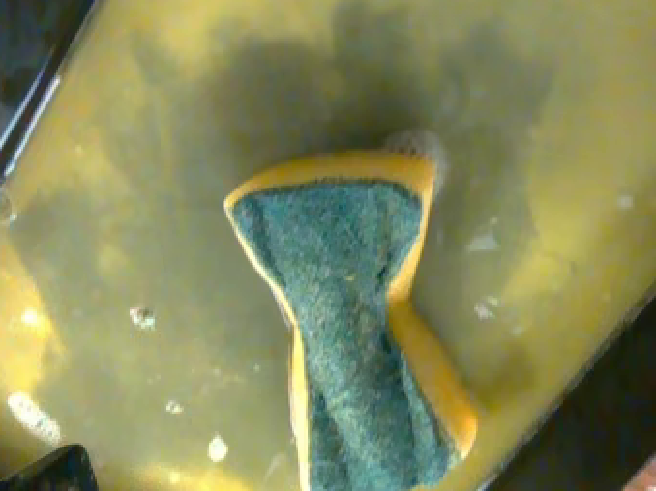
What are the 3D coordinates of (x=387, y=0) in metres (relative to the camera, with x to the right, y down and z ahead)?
(0.016, -0.063, 0.162)

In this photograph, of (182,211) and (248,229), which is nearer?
(248,229)

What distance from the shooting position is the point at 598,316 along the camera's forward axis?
0.182 meters

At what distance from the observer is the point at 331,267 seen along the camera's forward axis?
151mm

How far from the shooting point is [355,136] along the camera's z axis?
6.79 inches

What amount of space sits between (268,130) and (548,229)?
8.4 cm

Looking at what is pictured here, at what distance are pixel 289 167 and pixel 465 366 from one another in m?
0.082

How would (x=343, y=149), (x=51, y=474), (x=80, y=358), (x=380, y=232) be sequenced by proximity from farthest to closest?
(x=80, y=358) → (x=343, y=149) → (x=380, y=232) → (x=51, y=474)

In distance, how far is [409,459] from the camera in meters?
0.167

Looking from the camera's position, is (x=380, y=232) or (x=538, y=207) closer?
(x=380, y=232)

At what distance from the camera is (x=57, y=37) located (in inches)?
6.49

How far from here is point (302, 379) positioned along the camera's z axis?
0.552ft

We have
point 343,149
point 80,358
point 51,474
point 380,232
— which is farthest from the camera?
point 80,358

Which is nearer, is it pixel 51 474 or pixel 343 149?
pixel 51 474

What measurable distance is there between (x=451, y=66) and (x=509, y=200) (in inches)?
1.59

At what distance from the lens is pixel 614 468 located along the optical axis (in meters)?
0.159

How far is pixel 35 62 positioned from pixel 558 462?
0.178 m

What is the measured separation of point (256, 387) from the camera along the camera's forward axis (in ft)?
0.645

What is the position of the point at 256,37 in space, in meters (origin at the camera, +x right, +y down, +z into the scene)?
(-0.018, -0.054, 0.167)

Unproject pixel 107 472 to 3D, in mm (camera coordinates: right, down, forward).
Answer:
(-69, 72, 208)

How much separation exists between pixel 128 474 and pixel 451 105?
152 millimetres

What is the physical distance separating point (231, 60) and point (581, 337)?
129 mm

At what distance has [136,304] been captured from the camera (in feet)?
0.625
